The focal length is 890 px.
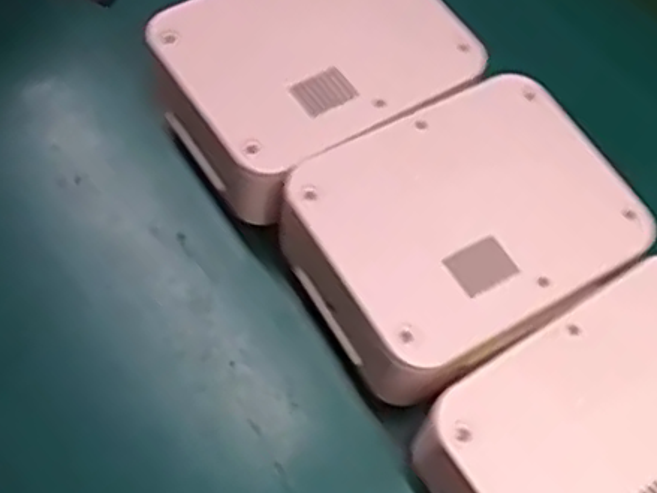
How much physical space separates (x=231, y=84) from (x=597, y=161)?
156mm

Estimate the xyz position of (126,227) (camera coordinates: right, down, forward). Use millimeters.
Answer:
(-93, -9, 408)

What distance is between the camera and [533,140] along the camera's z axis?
1.212 ft

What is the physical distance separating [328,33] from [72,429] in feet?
0.67

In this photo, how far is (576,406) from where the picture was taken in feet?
1.04

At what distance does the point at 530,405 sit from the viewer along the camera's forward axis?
0.32m

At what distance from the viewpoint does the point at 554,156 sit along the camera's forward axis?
0.37 m

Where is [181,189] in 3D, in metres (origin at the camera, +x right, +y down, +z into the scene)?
(-0.069, -0.027, 0.414)

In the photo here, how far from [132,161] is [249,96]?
0.09 m

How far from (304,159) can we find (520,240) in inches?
3.58

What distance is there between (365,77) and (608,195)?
113 mm

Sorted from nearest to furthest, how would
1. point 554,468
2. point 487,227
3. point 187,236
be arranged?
1. point 554,468
2. point 487,227
3. point 187,236

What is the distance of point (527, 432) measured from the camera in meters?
0.31

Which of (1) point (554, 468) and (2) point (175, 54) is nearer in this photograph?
(1) point (554, 468)

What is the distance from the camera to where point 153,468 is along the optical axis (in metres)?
0.36

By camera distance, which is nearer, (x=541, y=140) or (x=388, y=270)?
(x=388, y=270)

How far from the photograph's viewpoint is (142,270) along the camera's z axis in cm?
39.7

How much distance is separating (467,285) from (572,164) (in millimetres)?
77

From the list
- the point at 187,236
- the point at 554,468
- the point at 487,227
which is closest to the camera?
the point at 554,468

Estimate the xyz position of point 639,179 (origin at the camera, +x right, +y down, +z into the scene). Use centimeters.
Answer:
(15.2, -3.3, 43.0)

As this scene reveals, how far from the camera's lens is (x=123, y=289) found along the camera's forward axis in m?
0.39

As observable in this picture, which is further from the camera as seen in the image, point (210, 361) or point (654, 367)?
point (210, 361)

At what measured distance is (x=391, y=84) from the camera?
0.38 m
